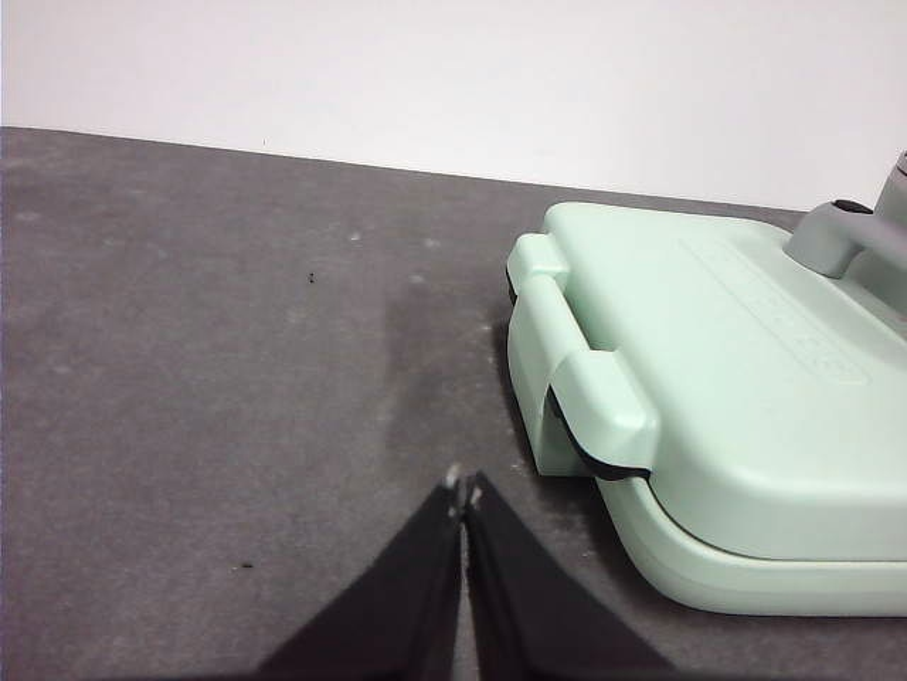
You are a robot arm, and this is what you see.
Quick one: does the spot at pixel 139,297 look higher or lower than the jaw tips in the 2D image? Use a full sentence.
In the 2D image, the spot at pixel 139,297 appears higher than the jaw tips.
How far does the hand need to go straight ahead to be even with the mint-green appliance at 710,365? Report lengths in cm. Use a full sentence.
The forward distance from the fingertips along the approach axis to the mint-green appliance at 710,365 is 12.9 cm.
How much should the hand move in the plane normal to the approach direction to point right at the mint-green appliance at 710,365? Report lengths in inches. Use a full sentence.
The alignment correction needed for the mint-green appliance at 710,365 in the end effector's frame is 3.8 in to the right and 1.1 in down.
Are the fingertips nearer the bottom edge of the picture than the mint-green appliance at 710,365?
Yes.
